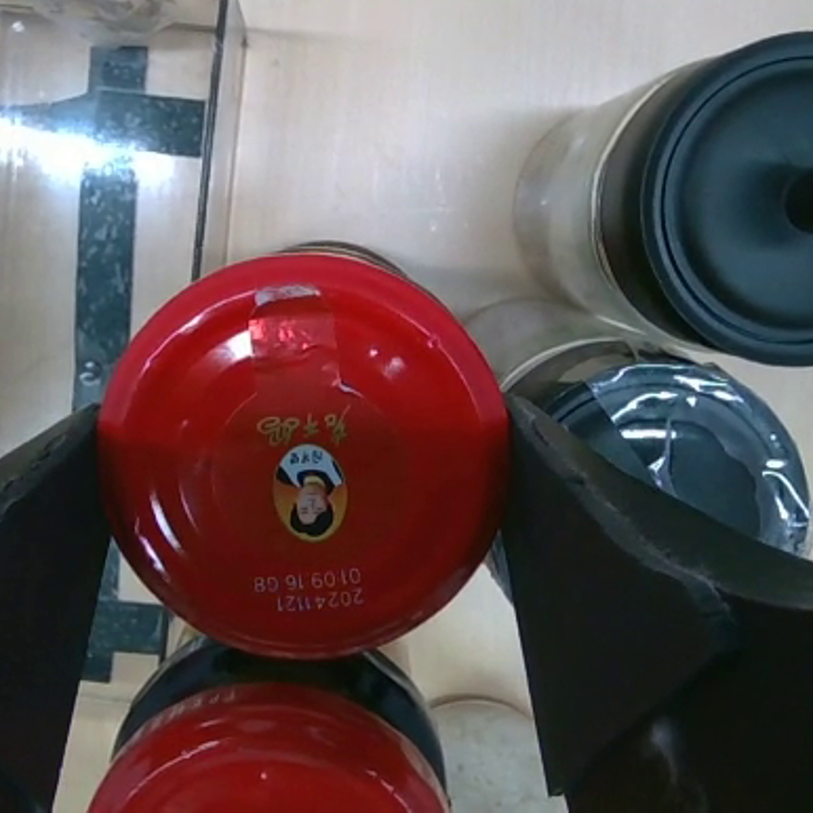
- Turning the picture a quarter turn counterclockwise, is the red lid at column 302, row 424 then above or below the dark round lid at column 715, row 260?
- below
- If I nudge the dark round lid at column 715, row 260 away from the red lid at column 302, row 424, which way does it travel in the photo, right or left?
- right
